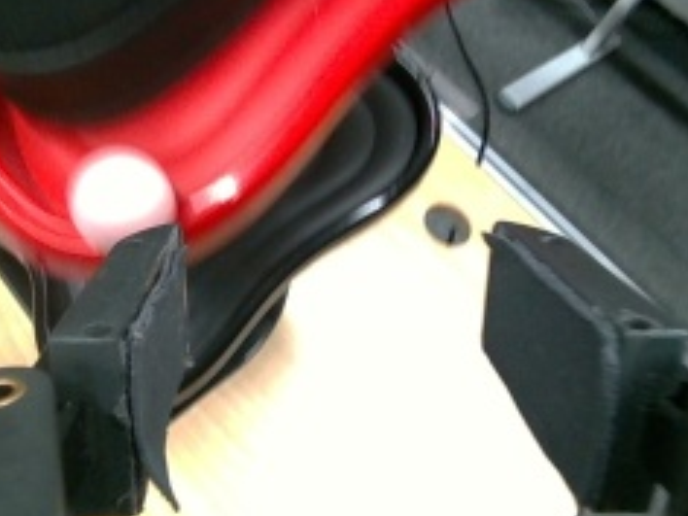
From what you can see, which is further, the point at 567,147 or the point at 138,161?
the point at 567,147

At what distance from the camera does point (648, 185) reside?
1635 mm

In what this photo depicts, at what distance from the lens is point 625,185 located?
161.8 cm

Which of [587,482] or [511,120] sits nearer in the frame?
[587,482]

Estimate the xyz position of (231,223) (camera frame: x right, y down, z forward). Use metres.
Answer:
(-0.037, -0.011, 0.203)

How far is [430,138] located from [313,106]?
0.18 meters

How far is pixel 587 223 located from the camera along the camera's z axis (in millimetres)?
1535

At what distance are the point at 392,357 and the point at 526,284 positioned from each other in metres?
0.48

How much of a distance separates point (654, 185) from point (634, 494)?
5.702 feet

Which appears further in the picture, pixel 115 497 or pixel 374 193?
pixel 374 193

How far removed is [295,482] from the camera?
492mm

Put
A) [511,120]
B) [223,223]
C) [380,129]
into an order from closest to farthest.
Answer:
[223,223] → [380,129] → [511,120]

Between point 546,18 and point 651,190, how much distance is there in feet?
1.96

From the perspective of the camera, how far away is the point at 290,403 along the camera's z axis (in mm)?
518

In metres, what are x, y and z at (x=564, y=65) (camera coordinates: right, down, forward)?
(0.582, -0.516, 1.723)

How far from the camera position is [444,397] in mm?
557

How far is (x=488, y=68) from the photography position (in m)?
1.71

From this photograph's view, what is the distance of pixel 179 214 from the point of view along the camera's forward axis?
0.20m

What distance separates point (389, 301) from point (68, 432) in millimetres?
523

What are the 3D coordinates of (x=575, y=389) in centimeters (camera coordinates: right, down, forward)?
(2.8, 1.6, 8.0)

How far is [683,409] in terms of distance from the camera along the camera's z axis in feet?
0.23

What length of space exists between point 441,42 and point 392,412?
1397mm

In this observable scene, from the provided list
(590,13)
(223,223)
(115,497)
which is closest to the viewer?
(115,497)
